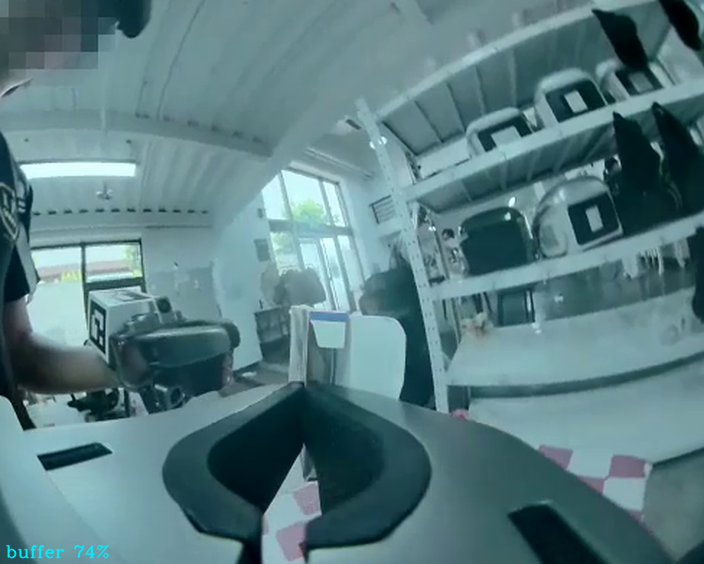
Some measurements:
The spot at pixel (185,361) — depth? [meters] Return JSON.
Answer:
{"value_m": 0.17}
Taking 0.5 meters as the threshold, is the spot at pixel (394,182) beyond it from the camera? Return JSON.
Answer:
{"value": true}
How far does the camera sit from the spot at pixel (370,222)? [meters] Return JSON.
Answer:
{"value_m": 6.72}
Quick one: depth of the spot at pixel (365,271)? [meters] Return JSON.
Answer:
{"value_m": 6.90}
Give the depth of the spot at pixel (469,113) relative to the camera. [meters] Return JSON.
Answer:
{"value_m": 0.99}
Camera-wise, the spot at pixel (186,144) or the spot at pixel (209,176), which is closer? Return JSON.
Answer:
{"value": "spot at pixel (186,144)"}
